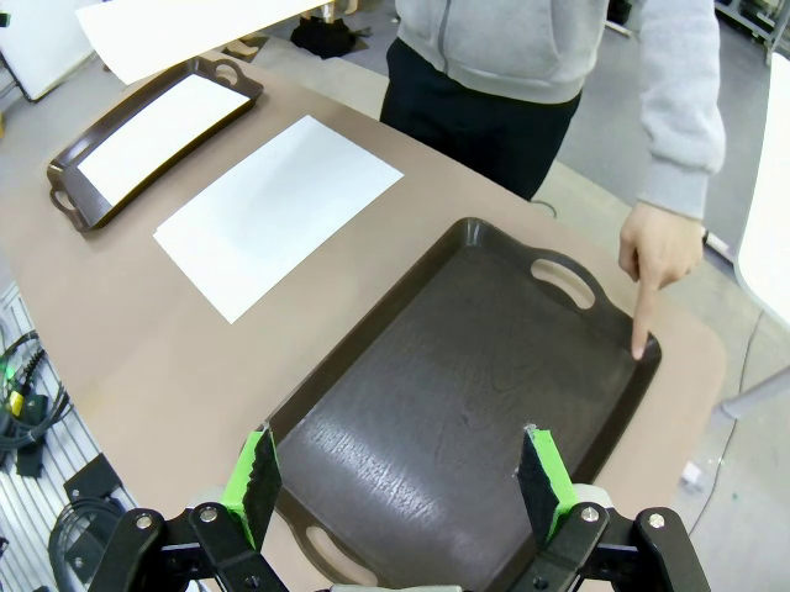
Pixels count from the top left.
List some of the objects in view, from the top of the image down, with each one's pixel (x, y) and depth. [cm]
- white paper sheet: [193, 105], 69.7 cm
- small dark brown tray: [72, 194], 62.0 cm
- white paper sheet: [237, 238], 55.8 cm
- large dark brown tray: [401, 445], 42.9 cm

